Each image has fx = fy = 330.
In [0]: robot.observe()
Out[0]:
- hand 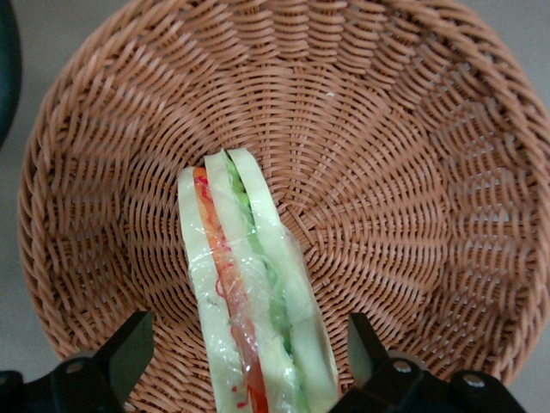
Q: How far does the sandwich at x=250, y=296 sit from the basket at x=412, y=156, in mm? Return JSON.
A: {"result_mm": 136}
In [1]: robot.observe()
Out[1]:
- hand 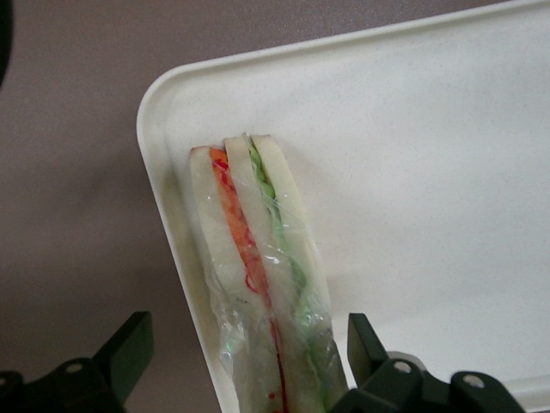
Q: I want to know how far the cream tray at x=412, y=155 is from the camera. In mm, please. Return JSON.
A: {"result_mm": 192}
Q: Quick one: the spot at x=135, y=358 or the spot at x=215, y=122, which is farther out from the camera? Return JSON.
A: {"result": "spot at x=215, y=122"}
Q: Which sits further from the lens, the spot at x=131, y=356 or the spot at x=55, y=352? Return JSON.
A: {"result": "spot at x=55, y=352"}
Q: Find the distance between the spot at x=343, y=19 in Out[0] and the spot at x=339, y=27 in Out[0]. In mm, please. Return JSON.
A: {"result_mm": 5}
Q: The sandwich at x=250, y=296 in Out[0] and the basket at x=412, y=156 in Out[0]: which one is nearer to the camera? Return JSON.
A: {"result": "sandwich"}
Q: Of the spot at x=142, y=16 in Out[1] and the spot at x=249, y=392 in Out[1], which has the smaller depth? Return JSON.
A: {"result": "spot at x=249, y=392 in Out[1]"}
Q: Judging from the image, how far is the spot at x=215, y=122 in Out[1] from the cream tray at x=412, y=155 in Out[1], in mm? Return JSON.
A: {"result_mm": 114}
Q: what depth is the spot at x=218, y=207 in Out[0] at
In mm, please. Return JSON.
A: {"result_mm": 166}
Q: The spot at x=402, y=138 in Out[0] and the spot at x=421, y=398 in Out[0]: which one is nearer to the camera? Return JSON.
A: {"result": "spot at x=421, y=398 in Out[0]"}
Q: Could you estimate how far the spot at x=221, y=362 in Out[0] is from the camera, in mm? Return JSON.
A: {"result_mm": 139}
